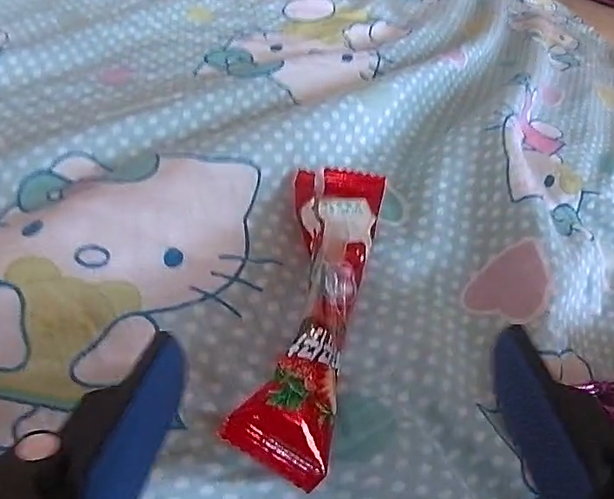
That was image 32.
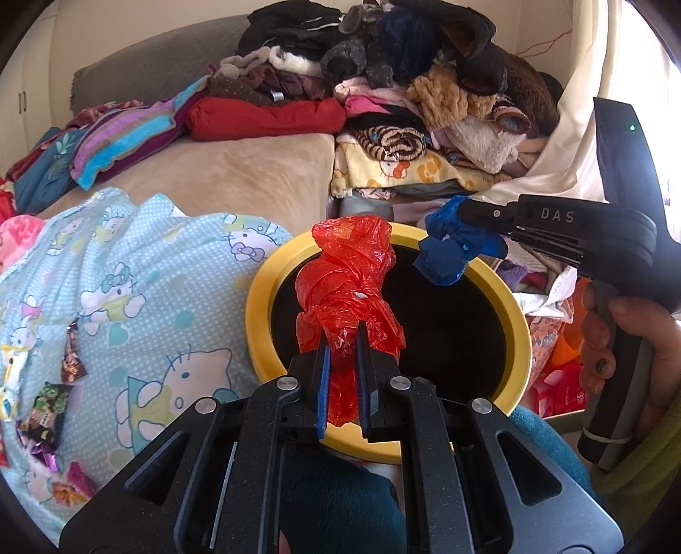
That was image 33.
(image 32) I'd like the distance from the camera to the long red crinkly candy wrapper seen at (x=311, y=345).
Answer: 138 millimeters
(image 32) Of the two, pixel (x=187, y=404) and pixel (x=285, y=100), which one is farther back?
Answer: Pixel (x=285, y=100)
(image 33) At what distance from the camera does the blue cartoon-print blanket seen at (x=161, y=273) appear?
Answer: 249 millimeters
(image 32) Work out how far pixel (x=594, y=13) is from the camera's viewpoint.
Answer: 600 millimeters
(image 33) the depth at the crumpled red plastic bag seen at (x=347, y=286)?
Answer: 140 millimeters
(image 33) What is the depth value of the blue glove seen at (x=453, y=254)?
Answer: 193 millimeters
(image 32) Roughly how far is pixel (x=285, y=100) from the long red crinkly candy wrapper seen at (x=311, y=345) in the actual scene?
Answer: 135 millimeters
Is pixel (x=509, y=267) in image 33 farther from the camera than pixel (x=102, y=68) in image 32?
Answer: Yes
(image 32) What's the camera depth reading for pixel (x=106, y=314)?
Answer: 145 millimeters
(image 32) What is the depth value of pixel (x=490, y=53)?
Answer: 316 millimeters
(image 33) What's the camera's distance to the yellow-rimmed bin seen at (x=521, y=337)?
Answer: 203 millimeters
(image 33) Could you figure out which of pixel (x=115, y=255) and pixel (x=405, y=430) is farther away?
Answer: Pixel (x=115, y=255)
